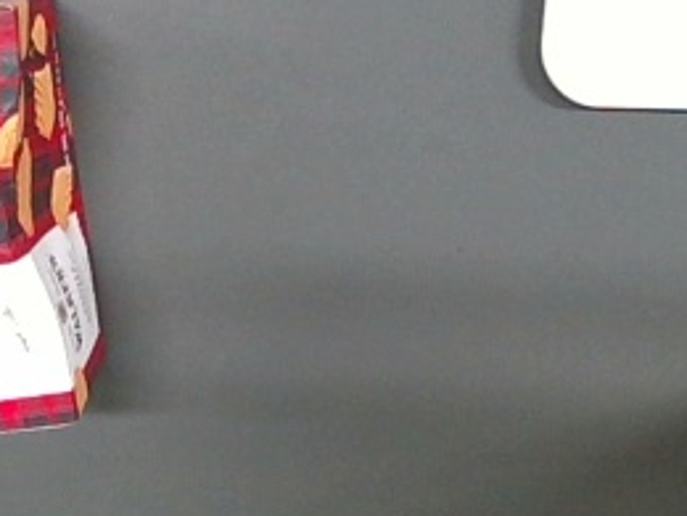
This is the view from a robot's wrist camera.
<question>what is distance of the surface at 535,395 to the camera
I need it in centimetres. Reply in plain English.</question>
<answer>I'd say 64.2cm.</answer>
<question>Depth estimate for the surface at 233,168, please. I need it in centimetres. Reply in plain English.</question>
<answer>Estimated at 58.1cm.</answer>
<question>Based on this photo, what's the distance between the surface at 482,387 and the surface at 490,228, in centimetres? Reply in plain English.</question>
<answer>Around 9.7cm.</answer>
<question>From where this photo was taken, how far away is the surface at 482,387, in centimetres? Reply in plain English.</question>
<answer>That's 63.6cm.</answer>
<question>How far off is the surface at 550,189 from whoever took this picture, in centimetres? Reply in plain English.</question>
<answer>Around 61.0cm.</answer>
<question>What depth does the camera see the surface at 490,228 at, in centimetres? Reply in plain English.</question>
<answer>About 61.1cm.</answer>
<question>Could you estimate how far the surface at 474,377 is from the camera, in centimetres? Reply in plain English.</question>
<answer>Somewhere near 63.4cm.</answer>
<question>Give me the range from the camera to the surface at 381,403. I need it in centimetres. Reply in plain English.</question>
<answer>Around 63.1cm.</answer>
